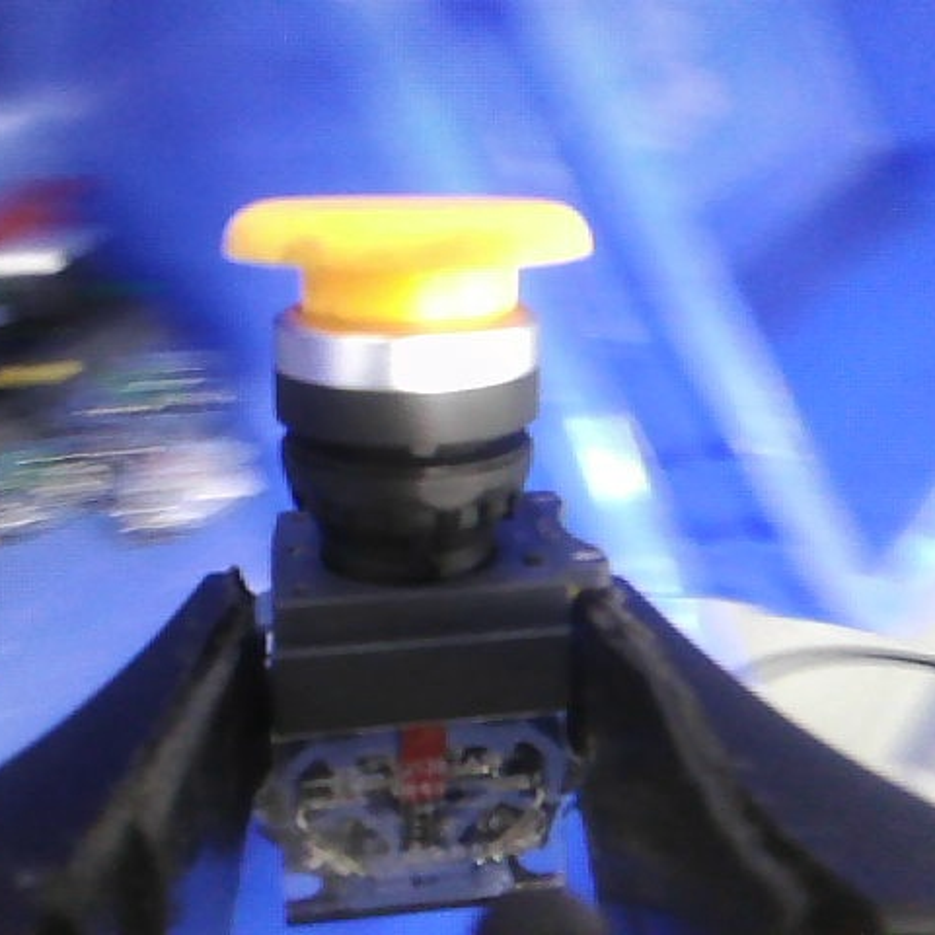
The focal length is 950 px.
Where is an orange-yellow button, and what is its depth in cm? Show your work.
Position in the image: (406, 263)
Endpoints: (408, 197), (408, 332)
Size in pixels = 332 − 197 = 135 px
True size ≈ 1.4 cm
Distance from the camera = focal length × true size / size in pixels = 950 × 1.4 / 135 = 9.9 cm
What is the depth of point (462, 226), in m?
0.09
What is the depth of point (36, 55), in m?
0.28
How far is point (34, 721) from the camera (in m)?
0.29
